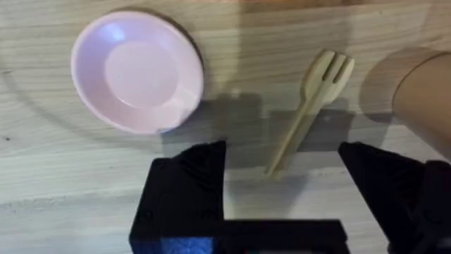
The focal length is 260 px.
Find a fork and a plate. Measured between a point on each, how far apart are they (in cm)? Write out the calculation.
Fork: pixel (310, 106), depth ≈ 19.1 cm
Plate: pixel (137, 70), depth ≈ 16.3 cm
Gap in the image plane ≈ 12.1 cm
Depth gap = 19.1 - 16.3 = 2.8 cm
Distance = sqrt(gap in the image plane^2 + depth gap^2) = sqrt(12.1^2 + 2.8^2) = 12.4 cm
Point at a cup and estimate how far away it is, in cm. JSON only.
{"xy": [426, 88], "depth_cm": 16.8}
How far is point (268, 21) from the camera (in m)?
0.158
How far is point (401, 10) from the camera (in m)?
0.160
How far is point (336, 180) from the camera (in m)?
0.238
